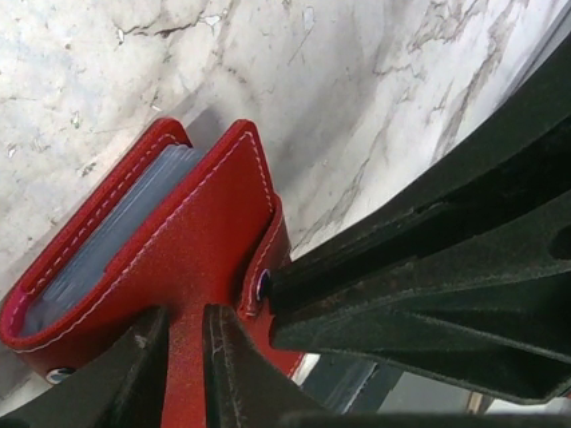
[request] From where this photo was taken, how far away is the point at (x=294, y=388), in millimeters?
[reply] 90 mm.
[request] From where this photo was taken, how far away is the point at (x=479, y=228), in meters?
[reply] 0.160 m.
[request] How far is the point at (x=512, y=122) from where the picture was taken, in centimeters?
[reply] 15.1 cm.
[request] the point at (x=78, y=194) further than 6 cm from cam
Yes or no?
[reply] Yes.
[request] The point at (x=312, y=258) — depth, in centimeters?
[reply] 16.8 cm.
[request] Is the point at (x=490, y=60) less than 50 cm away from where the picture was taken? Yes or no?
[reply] Yes.
